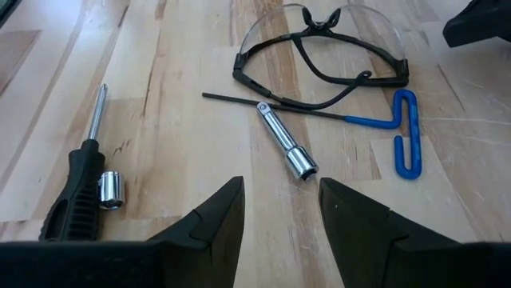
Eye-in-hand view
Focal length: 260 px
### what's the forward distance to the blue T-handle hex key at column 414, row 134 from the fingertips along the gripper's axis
0.082 m.

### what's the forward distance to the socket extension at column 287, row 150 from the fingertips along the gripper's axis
0.073 m.

